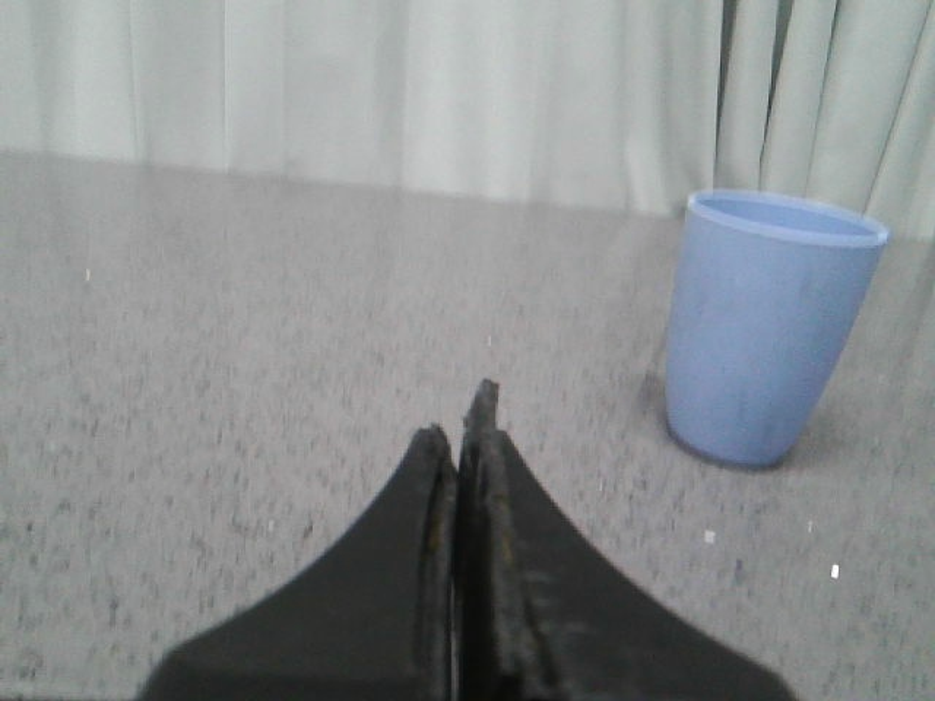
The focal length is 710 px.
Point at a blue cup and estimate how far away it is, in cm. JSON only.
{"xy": [777, 269], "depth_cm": 27.3}
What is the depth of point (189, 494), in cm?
26.0
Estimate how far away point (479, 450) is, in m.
0.111
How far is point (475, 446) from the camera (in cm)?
11.4
